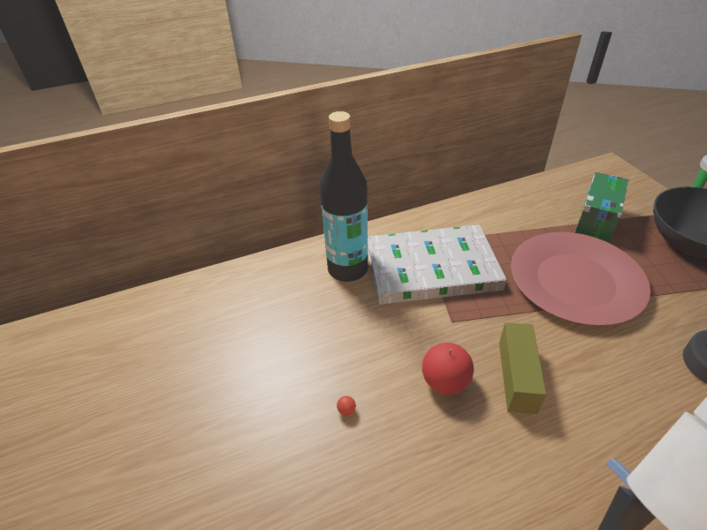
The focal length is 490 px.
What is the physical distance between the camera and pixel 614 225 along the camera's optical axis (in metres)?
0.90

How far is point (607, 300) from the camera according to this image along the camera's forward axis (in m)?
0.82

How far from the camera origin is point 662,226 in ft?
2.89

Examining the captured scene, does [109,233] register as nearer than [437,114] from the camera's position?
Yes

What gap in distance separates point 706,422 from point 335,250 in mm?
621

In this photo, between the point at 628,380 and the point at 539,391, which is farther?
the point at 628,380

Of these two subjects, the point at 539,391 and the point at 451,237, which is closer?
the point at 539,391

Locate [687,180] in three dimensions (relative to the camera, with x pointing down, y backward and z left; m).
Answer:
(-0.363, -2.109, -1.434)

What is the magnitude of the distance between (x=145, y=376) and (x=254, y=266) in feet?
0.90

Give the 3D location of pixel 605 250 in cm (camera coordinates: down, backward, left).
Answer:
(-2.7, -89.9, -46.2)

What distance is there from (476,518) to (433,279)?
376mm

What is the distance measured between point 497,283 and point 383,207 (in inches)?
19.78

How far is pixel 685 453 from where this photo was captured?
269 mm

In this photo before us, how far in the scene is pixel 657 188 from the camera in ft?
3.46

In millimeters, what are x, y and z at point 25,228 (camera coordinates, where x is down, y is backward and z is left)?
(-71, -953, 638)

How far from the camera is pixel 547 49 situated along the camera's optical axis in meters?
1.16

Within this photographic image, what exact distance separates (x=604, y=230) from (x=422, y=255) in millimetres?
347

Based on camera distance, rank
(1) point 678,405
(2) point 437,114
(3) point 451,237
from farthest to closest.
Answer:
1. (2) point 437,114
2. (3) point 451,237
3. (1) point 678,405

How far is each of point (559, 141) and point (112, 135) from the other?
208.8 centimetres

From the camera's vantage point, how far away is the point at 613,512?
0.30 metres

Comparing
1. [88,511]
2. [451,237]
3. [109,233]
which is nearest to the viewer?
[88,511]

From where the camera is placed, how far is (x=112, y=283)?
3.646 ft

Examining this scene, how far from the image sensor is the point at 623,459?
0.64 metres
